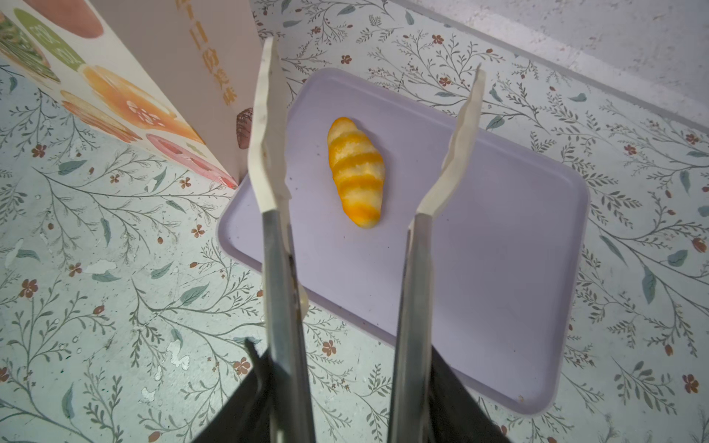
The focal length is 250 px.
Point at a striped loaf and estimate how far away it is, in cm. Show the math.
Pixel: (355, 157)
Opposite edges: (344, 117), (372, 226)
Apparent size = sqrt((372 - 344)^2 + (226 - 117)^2) = 113 px
Actual size: about 12.8 cm
Distance from the camera = focal length * actual size / apparent size = 250 * 12.8 / 113 = 28.3 cm
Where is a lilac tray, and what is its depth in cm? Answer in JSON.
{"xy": [508, 228], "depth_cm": 29.4}
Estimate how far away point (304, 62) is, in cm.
36.3
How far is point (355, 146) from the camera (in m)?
0.280
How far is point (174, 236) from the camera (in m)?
0.286
